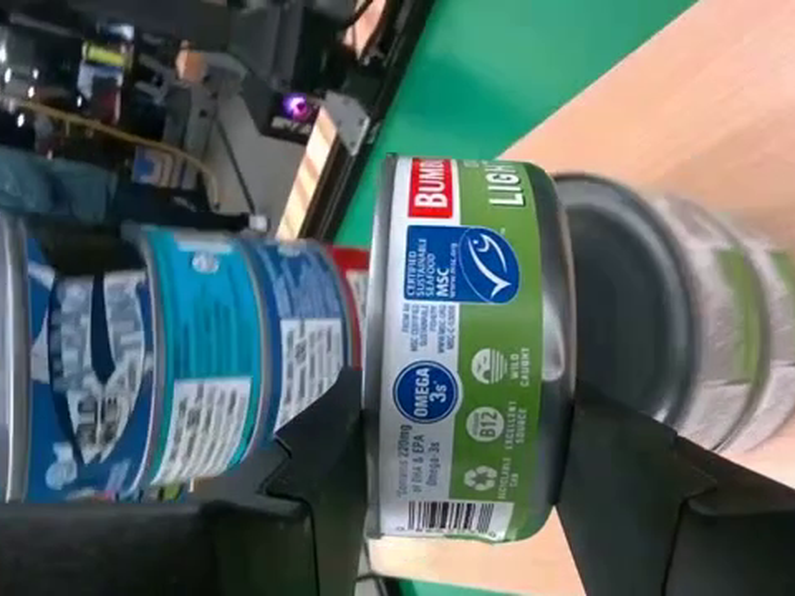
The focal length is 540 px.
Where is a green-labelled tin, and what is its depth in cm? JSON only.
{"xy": [471, 303], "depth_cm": 8.5}
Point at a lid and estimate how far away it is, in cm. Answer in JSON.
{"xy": [636, 353], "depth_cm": 12.2}
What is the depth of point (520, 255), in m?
0.089
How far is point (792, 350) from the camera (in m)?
0.138
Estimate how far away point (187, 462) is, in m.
0.158
